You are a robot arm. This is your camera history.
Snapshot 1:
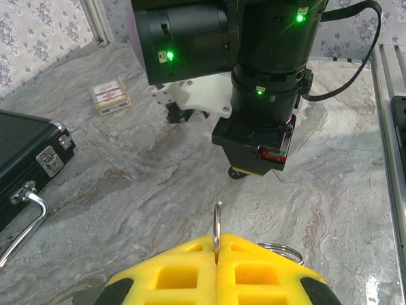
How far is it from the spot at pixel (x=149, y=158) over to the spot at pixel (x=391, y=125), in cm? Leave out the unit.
37.0
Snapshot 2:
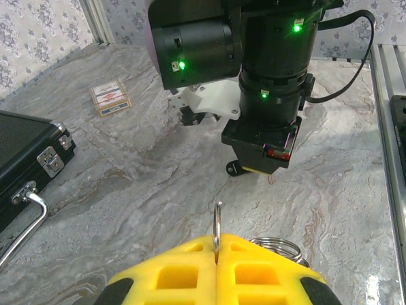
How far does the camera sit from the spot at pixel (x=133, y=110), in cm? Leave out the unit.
49.3
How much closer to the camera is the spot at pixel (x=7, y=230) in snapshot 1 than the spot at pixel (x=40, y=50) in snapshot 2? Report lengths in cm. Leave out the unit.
31.4
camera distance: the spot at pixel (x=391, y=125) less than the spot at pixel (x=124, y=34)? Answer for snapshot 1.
yes
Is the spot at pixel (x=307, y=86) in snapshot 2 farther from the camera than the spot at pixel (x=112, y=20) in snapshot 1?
no
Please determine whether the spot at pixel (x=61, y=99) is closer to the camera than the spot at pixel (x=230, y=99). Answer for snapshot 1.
no
